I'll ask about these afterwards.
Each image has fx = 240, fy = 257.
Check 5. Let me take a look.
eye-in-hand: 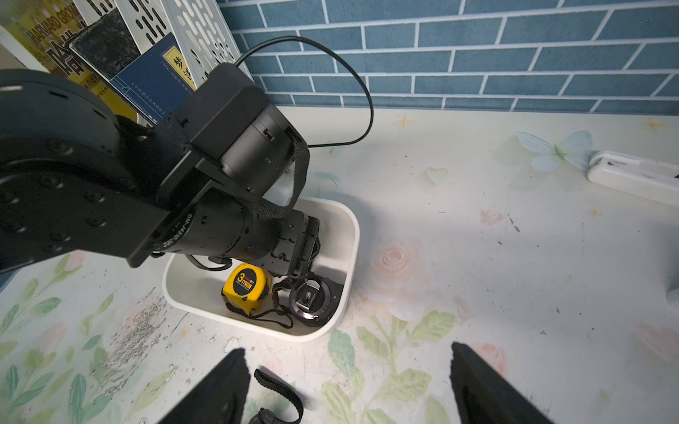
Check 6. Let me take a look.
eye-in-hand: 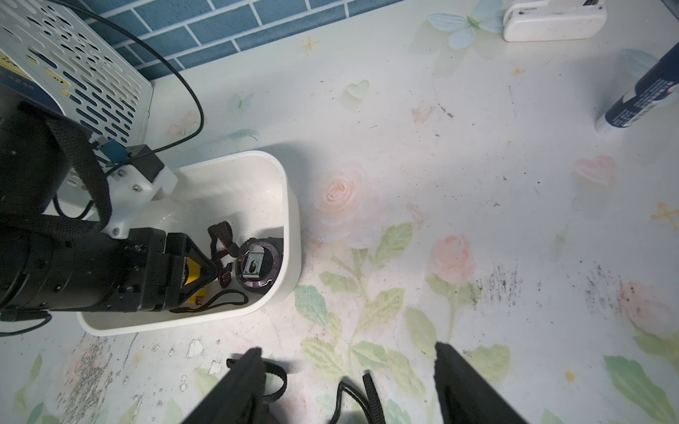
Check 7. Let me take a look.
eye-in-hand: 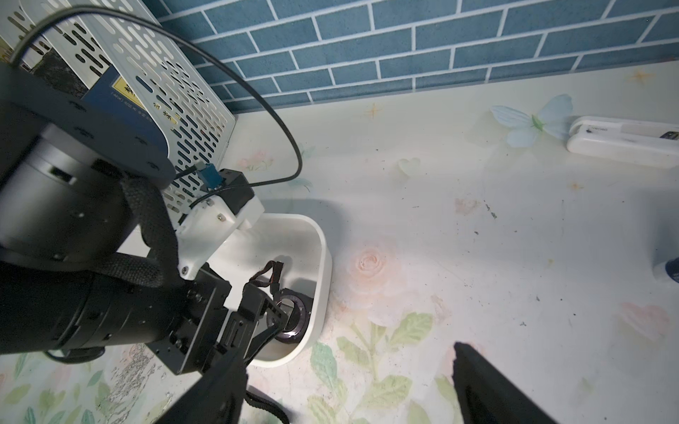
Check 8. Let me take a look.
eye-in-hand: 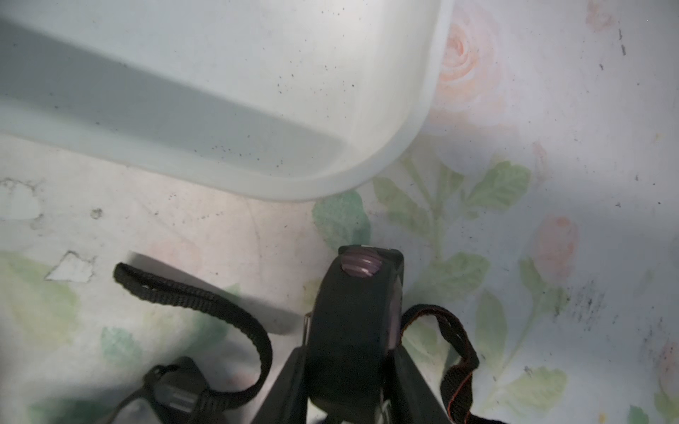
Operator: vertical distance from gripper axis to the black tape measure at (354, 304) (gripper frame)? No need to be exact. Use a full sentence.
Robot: The gripper's vertical error to the black tape measure at (354, 304), expressed in its own frame, is 0.03 metres up.
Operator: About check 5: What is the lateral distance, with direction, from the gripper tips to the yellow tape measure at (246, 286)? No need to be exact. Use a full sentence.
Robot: For the fingers to line up with the yellow tape measure at (246, 286), the hand should shift 0.13 metres to the left.
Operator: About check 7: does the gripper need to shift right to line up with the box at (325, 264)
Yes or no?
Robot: No
